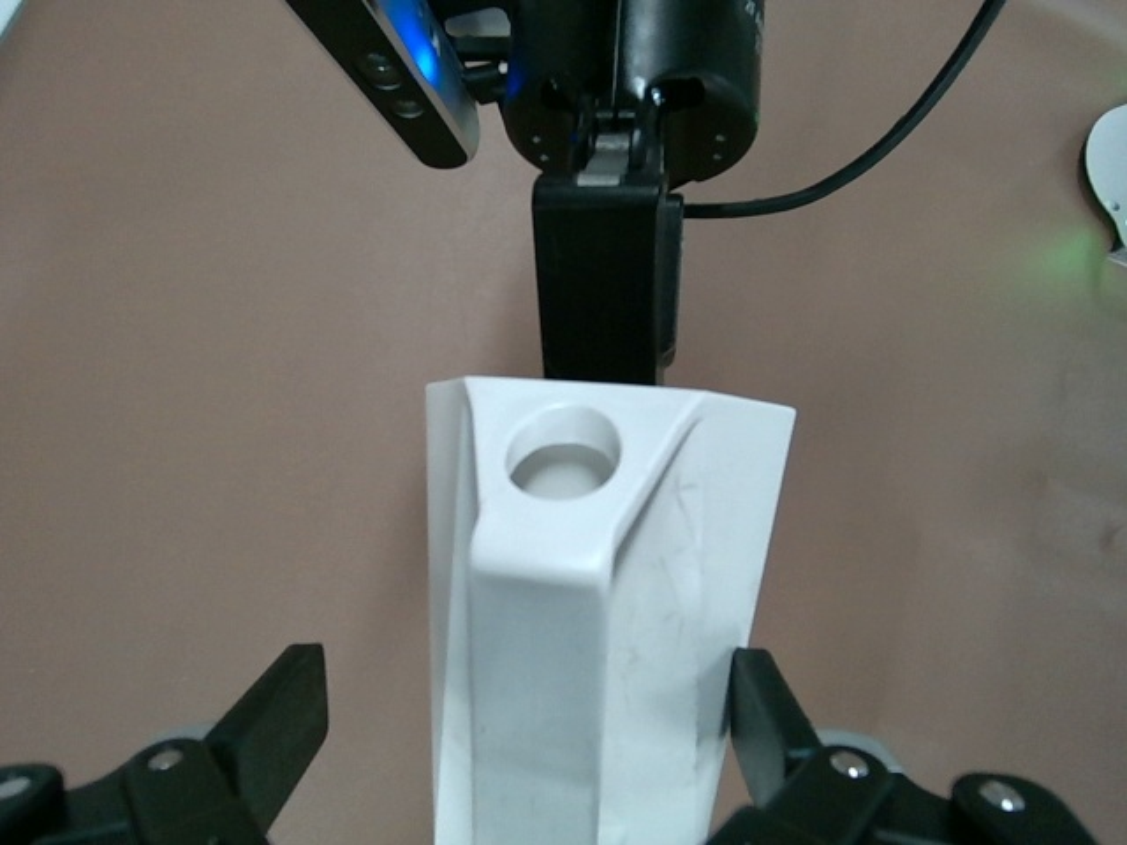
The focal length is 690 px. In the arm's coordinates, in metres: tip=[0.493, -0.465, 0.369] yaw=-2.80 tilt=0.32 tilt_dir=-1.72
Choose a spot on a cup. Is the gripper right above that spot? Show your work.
Cup: at (599, 617)
Going straight down, the gripper lands at: (526, 688)
Error right in the picture: about 0.009 m
Error up in the picture: about 0.020 m
Picture right, in the arm's axes = (cos(yaw), sin(yaw)) = (cos(-2.80), sin(-2.80)) = (-0.942, -0.335)
Picture up, in the arm's axes = (-sin(yaw), cos(yaw)) = (0.335, -0.942)
Move = error right * picture right + error up * picture up = 0.009 * (-0.942, -0.335) + 0.020 * (0.335, -0.942) = (-0.002, -0.022) m
Goal = tip + move = (0.493, -0.465) + (-0.002, -0.022) = (0.491, -0.487) m
Length of the move = sqrt((-0.002)^2 + (-0.022)^2) = 0.022 m
Lined up (within 0.02 m)? 0.022 >= 0.02, so no
